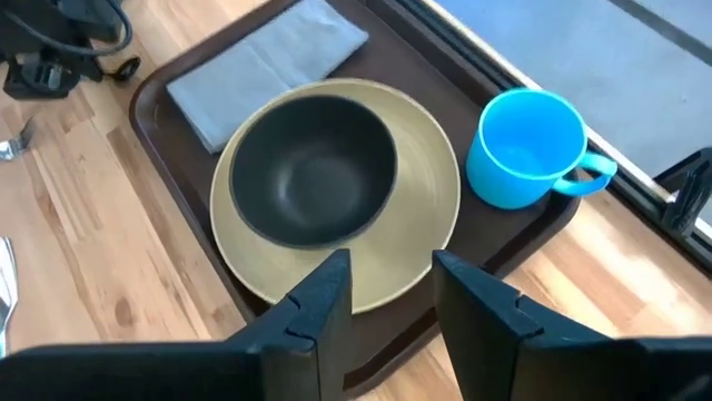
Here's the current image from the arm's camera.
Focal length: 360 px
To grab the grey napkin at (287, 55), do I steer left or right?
The answer is left.
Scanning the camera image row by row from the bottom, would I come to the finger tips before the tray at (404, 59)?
Yes.
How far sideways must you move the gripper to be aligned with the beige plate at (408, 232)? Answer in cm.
About 3.4 centimetres to the right.
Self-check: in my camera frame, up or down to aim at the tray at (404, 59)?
Shift up.
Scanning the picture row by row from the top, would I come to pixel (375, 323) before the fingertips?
No.
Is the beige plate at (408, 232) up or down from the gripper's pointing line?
Move the gripper down.
